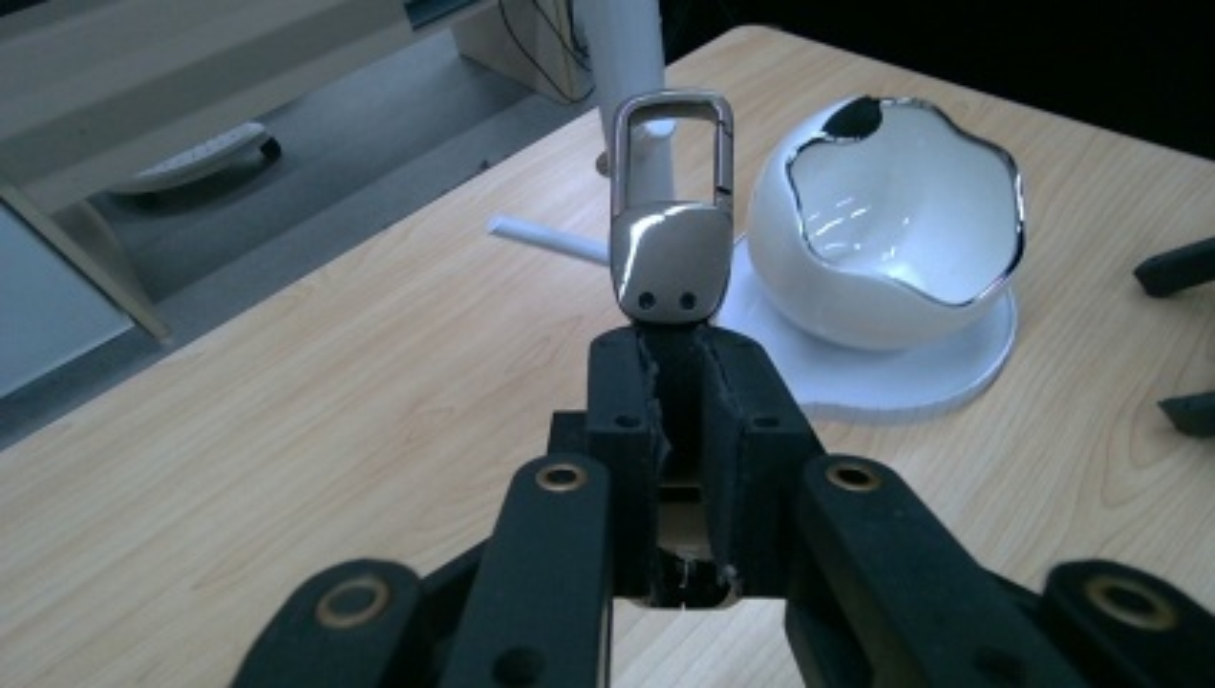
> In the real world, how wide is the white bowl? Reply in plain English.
Side to side, the width of the white bowl is about 13.3 cm.
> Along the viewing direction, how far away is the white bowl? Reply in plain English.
The white bowl sits 36.1 cm from the camera.
